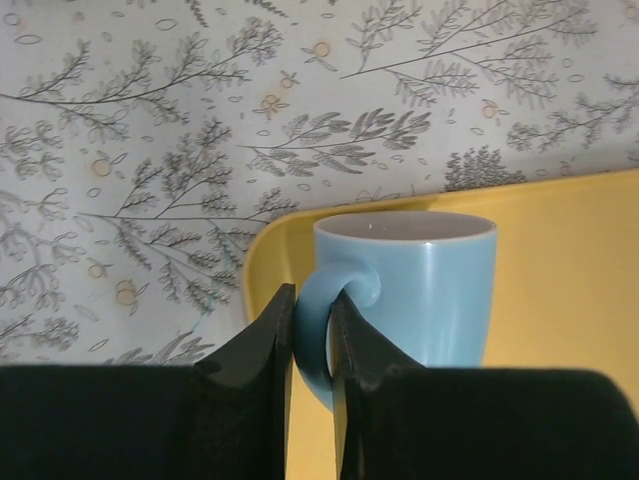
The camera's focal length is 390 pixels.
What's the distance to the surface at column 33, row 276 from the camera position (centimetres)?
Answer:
roughly 19.8 centimetres
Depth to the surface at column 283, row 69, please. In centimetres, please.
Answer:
roughly 21.2 centimetres
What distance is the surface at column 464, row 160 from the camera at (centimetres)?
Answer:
roughly 23.3 centimetres
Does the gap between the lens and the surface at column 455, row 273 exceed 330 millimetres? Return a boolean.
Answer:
false
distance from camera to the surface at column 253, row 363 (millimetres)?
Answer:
roughly 76 millimetres
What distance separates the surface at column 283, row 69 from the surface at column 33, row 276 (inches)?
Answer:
roughly 6.7 inches
